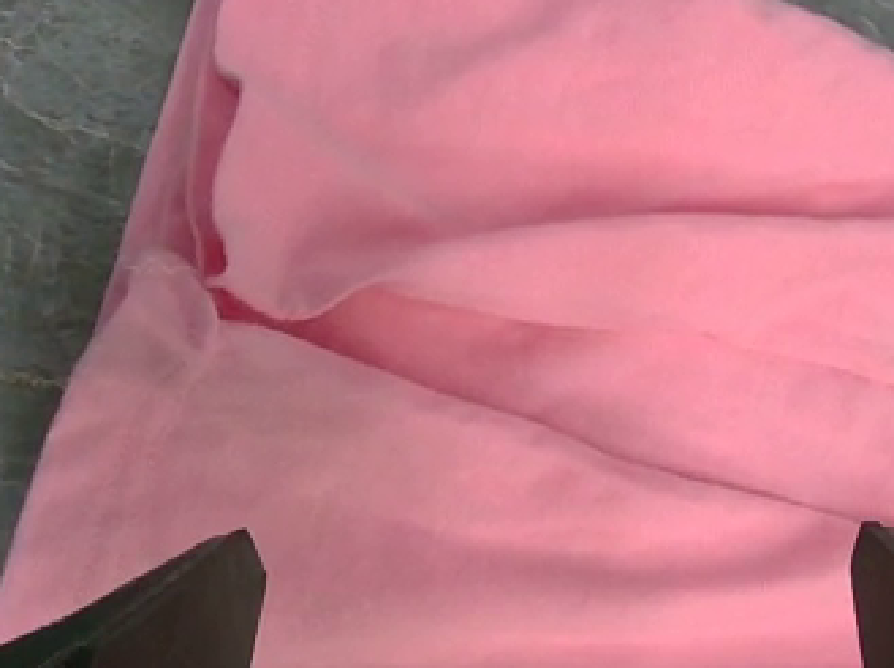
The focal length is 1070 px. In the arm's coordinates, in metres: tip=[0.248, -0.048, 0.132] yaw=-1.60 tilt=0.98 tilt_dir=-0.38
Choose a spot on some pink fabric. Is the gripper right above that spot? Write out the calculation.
Pink fabric: at (563, 281)
Going straight down, the gripper lands at: (343, 508)
Error right in the picture ≈ 0.051 m
Error up in the picture ≈ 0.055 m
Picture right, in the arm's axes = (cos(yaw), sin(yaw)) = (cos(-1.60), sin(-1.60)) = (-0.029, -1.000)
Picture up, in the arm's axes = (-sin(yaw), cos(yaw)) = (1.000, -0.029)
Move = error right * picture right + error up * picture up = 0.051 * (-0.029, -1.000) + 0.055 * (1.000, -0.029) = (0.054, -0.053) m
Goal = tip + move = (0.248, -0.048) + (0.054, -0.053) = (0.302, -0.101) m
Length of the move = sqrt(0.054^2 + (-0.053)^2) = 0.076 m
Lined up (within 0.02 m)? 0.076 >= 0.02, so no
